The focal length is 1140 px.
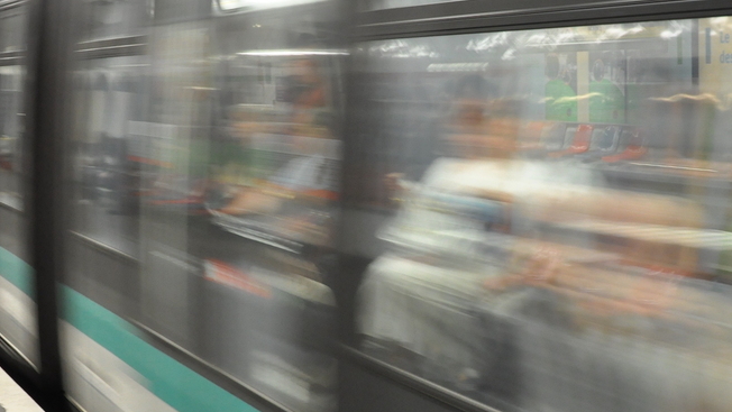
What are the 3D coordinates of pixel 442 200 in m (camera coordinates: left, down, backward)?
(-0.15, -0.01, -2.27)

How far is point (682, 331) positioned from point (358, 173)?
102 centimetres

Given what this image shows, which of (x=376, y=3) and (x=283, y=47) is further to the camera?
(x=283, y=47)

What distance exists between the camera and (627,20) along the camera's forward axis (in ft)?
5.83

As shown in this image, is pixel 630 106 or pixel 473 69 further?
pixel 473 69

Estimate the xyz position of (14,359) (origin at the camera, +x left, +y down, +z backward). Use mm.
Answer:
(1981, 869, -6440)

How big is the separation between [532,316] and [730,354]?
0.46 metres

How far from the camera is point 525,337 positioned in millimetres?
2041

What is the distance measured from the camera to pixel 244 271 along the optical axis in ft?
10.5

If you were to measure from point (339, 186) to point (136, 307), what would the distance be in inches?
67.6

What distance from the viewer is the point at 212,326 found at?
3420 millimetres

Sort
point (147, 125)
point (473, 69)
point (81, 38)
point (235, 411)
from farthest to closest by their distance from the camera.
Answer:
point (81, 38) > point (147, 125) > point (235, 411) > point (473, 69)

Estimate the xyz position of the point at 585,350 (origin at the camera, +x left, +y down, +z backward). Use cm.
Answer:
(-37, 25, -190)

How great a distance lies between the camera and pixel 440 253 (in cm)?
229

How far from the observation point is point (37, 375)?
5786mm

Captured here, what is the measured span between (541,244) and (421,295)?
417 millimetres

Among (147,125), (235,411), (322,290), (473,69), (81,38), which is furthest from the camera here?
(81,38)

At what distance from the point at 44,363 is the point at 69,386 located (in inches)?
10.0

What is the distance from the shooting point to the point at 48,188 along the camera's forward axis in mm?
5361

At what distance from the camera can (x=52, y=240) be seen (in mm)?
5327

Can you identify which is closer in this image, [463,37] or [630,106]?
[630,106]

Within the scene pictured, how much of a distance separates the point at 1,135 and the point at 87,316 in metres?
1.85

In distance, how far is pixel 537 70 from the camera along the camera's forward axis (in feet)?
6.53
